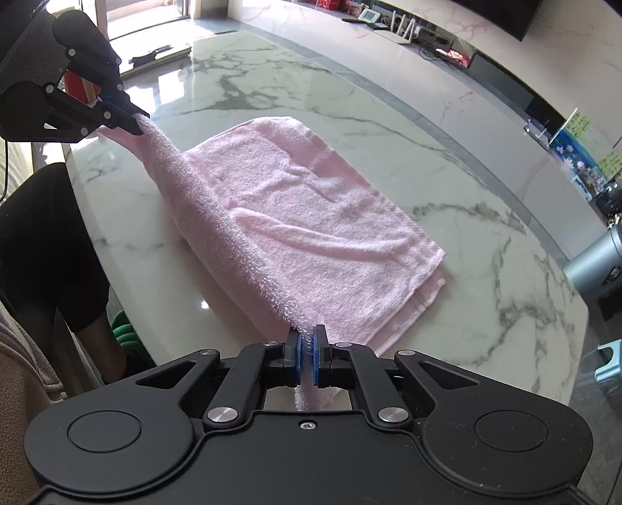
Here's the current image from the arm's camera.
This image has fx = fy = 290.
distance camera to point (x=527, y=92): 95.3 centimeters.
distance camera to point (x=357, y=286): 26.8 centimeters.
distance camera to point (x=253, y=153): 32.5 centimeters.
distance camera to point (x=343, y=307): 25.5 centimeters.
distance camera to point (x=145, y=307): 23.6 centimeters.
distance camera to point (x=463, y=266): 33.0 centimeters.
